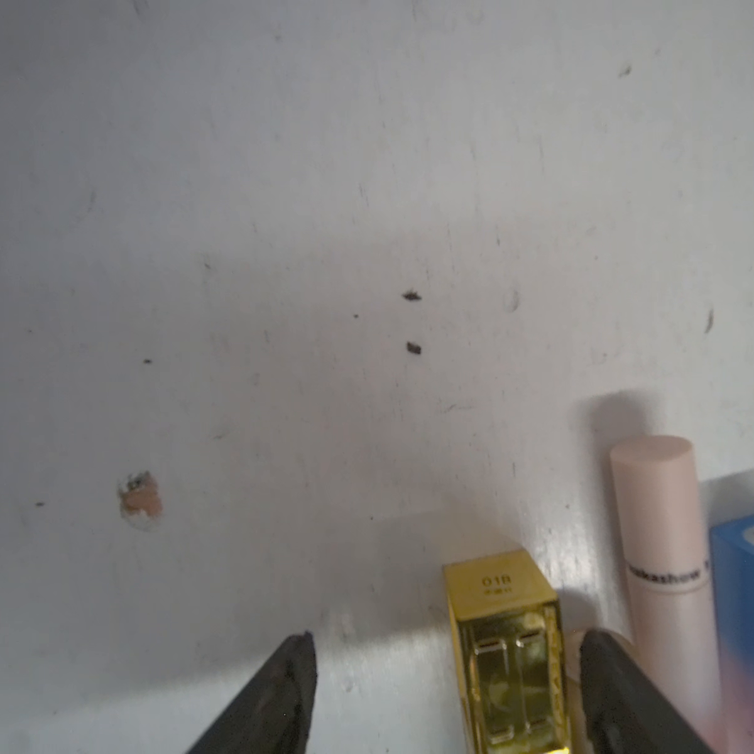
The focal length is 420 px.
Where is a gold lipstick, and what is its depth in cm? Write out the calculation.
Pixel: (506, 652)
Opposite edges: (456, 661), (562, 649)
Span in the image = √((562 - 456)² + (661 - 649)²) = 107 px
Actual span ≈ 2.4 cm
Depth = focal length × actual span / span in the image = 420 × 2.4 / 107 = 9.4 cm
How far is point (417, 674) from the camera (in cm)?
11.4
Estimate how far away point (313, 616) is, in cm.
10.8
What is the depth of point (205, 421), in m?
0.10
